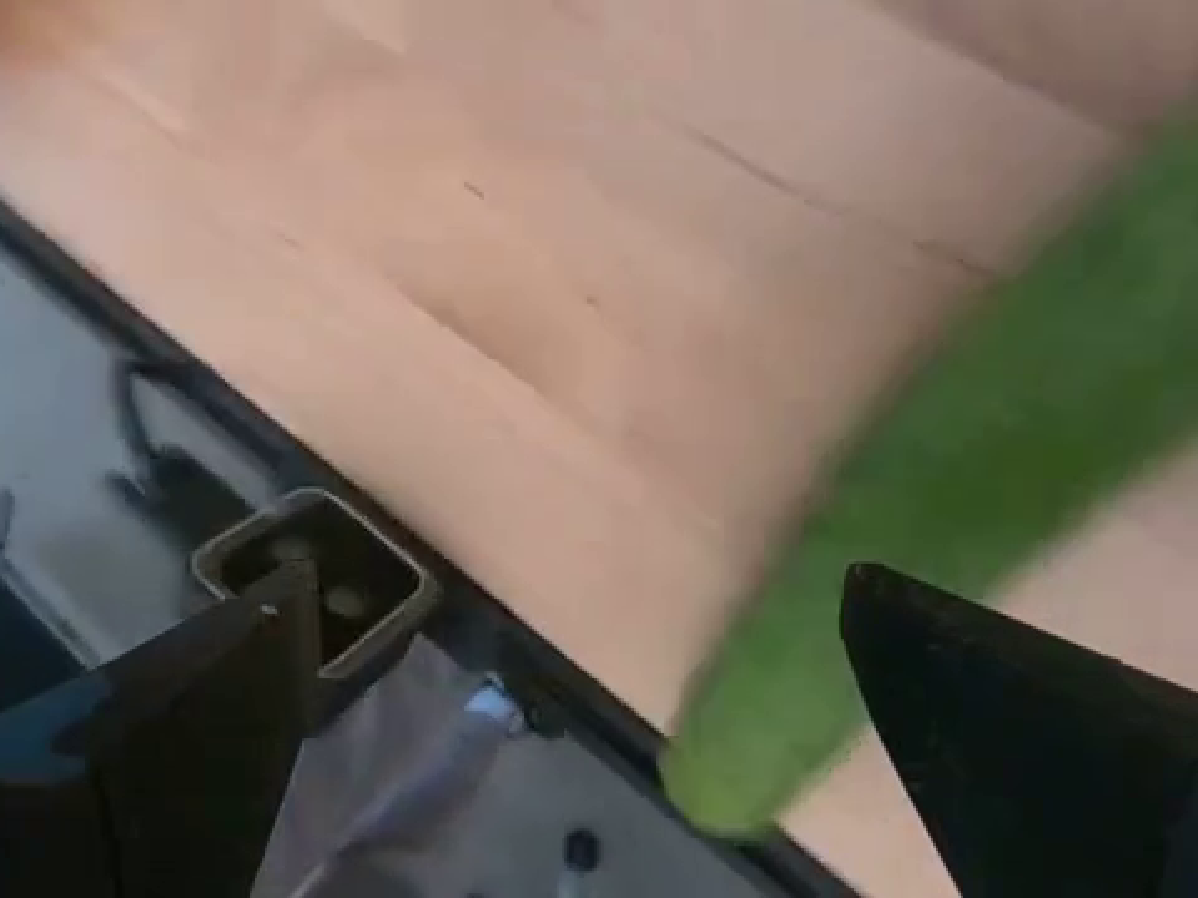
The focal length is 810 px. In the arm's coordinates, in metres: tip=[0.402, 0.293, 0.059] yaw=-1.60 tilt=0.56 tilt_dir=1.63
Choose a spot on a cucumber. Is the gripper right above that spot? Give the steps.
Cucumber: pixel (1024, 427)
Where the gripper would land: (744, 434)
Offset right in the image: about 0.046 m
Offset up in the image: about 0.014 m
Image right, in the arm's axes = (cos(yaw), sin(yaw)) = (cos(-1.60), sin(-1.60)) = (-0.029, -1.000)
Image up, in the arm's axes = (-sin(yaw), cos(yaw)) = (1.000, -0.029)
Move = offset right * image right + offset up * image up = 0.046 * (-0.029, -1.000) + 0.014 * (1.000, -0.029) = (0.013, -0.046) m
Goal = tip + move = (0.402, 0.293) + (0.013, -0.046) = (0.415, 0.247) m
Length of the move = sqrt(0.013^2 + (-0.046)^2) = 0.048 m
Lined up (within 0.02 m)? 0.048 >= 0.02, so no
